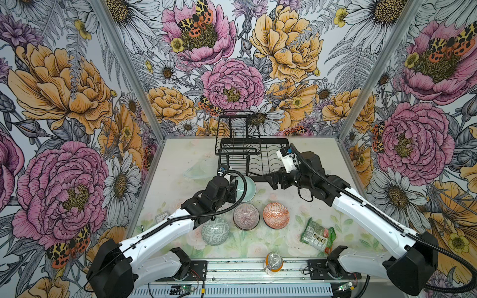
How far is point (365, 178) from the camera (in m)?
1.04
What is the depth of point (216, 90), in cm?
102.2
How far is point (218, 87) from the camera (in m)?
1.01
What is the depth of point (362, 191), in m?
1.04
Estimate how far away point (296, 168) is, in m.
0.70
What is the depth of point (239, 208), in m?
0.86
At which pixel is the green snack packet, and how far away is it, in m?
(322, 238), 0.801 m
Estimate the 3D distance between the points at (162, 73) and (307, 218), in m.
1.01
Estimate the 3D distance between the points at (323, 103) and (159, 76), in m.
0.90
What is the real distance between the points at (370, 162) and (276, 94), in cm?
61.9
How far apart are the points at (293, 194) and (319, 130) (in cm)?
52.2
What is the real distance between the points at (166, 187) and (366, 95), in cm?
117.4
